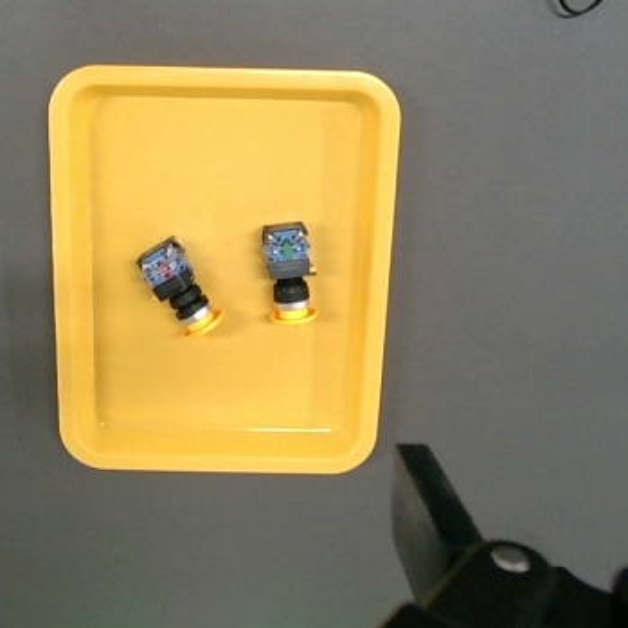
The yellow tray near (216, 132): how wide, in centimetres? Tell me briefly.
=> The estimated width of the yellow tray near (216, 132) is 26.8 cm.
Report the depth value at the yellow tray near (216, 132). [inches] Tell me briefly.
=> Relative to the camera, the yellow tray near (216, 132) sits at a depth of 21.8 in.
